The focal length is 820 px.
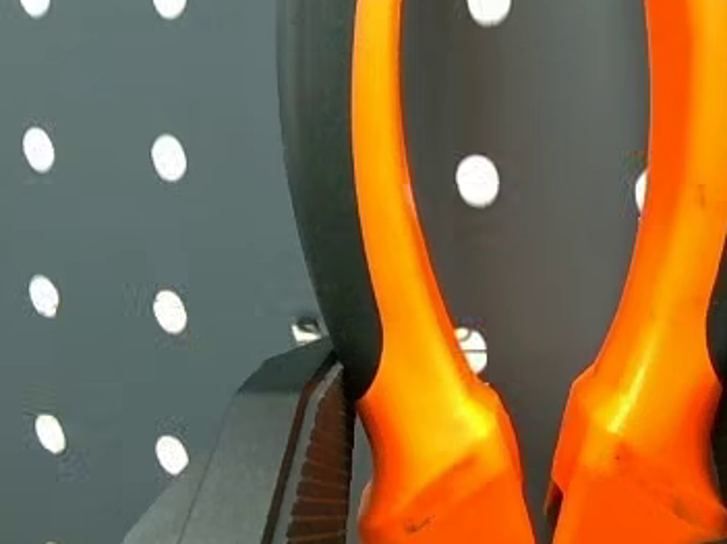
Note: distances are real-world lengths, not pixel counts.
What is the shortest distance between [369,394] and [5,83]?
8.6cm

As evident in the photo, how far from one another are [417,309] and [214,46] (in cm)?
5.9

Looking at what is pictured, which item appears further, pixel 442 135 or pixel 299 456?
pixel 442 135

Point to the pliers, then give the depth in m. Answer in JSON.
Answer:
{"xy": [680, 201], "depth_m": 0.078}

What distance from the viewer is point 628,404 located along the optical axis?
8.1 cm

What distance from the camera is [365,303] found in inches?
3.21

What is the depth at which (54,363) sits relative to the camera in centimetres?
14.0

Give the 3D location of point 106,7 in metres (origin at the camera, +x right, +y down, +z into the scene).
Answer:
(-0.038, -0.039, 0.126)

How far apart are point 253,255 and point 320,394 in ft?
0.156

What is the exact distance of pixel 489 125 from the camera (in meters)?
0.111

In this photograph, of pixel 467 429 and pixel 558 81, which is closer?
pixel 467 429

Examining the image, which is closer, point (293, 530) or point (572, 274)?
point (293, 530)

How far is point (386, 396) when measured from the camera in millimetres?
84

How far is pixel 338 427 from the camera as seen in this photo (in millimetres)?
84

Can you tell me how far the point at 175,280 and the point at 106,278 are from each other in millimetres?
12

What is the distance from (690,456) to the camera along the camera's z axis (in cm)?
8.2

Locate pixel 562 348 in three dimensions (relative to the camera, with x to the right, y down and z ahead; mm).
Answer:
(27, 11, 111)

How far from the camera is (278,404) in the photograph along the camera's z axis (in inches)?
3.07
